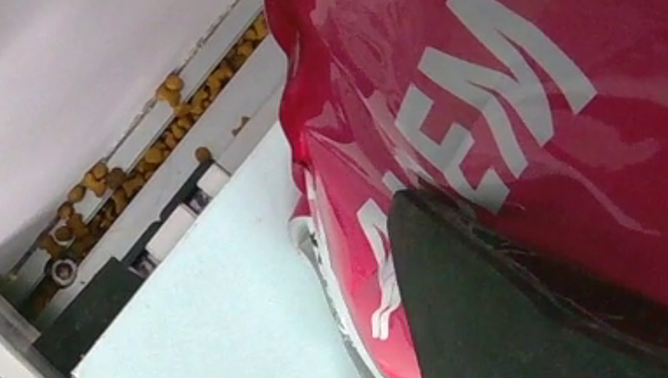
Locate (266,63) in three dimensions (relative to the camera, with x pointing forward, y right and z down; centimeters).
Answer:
(30.3, -2.8, -5.1)

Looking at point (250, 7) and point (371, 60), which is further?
point (250, 7)

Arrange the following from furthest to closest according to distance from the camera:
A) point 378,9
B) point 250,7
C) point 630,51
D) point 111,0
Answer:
point 250,7, point 111,0, point 378,9, point 630,51

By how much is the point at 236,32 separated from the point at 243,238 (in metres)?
0.10

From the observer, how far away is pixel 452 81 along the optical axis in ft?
0.39

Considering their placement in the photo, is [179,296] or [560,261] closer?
[560,261]

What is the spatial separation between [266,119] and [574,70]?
0.18 m

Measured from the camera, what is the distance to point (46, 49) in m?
0.20

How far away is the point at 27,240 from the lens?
29.2 cm

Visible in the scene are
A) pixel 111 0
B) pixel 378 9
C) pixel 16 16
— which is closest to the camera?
pixel 378 9

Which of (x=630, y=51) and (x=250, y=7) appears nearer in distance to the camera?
(x=630, y=51)

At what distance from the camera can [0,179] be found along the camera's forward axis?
23.1cm

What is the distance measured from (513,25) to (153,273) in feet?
0.58

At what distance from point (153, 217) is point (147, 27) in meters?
0.08

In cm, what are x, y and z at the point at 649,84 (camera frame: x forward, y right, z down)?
(9.9, 3.7, -1.3)

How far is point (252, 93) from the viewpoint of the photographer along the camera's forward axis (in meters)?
0.30

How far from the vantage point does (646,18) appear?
9.5 centimetres

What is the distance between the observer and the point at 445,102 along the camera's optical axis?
0.400ft

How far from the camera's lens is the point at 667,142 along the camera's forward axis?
10.2 centimetres

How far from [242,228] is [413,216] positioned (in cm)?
12.1

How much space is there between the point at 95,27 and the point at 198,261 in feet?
0.28

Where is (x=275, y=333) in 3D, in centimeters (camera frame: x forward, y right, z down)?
(25.2, -2.0, 4.7)

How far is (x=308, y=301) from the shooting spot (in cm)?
25.3
